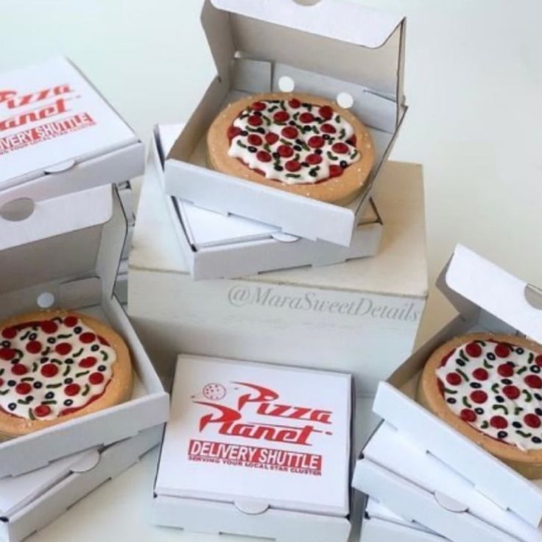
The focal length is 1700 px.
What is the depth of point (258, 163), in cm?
86.5
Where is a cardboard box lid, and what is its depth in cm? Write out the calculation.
Pixel: (258, 437)
Endpoints: (168, 423), (349, 451)
Size in pixels = √((349 - 168)² + (451 - 423)²) = 183 px
Real size ≈ 9.4 cm
Depth = focal length · real size / size in pixels = 1700 · 9.4 / 183 = 87.3 cm
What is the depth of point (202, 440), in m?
0.87
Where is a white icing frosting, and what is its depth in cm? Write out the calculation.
Pixel: (294, 142)
Endpoints: (232, 138), (359, 151)
Size in pixels = √((359 - 232)² + (151 - 138)²) = 128 px
Real size ≈ 6.6 cm
Depth = focal length · real size / size in pixels = 1700 · 6.6 / 128 = 87.7 cm
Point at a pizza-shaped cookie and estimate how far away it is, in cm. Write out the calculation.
Pixel: (294, 145)
Endpoints: (210, 127), (373, 161)
Size in pixels = √((373 - 210)² + (161 - 127)²) = 167 px
Real size ≈ 8.7 cm
Depth = focal length · real size / size in pixels = 1700 · 8.7 / 167 = 88.6 cm
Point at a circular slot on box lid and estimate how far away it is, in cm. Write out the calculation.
Pixel: (450, 503)
Endpoints: (434, 495), (466, 511)
Size in pixels = √((466 - 434)² + (511 - 495)²) = 36 px
Real size ≈ 1.7 cm
Depth = focal length · real size / size in pixels = 1700 · 1.7 / 36 = 80.3 cm
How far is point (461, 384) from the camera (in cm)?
85.4
